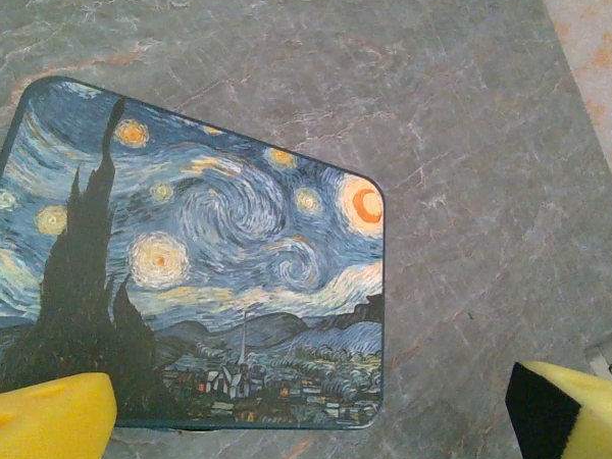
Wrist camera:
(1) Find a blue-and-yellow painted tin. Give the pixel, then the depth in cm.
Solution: (197, 254), 17 cm
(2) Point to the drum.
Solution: not in the image
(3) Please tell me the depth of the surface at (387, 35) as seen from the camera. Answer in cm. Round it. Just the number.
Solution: 39
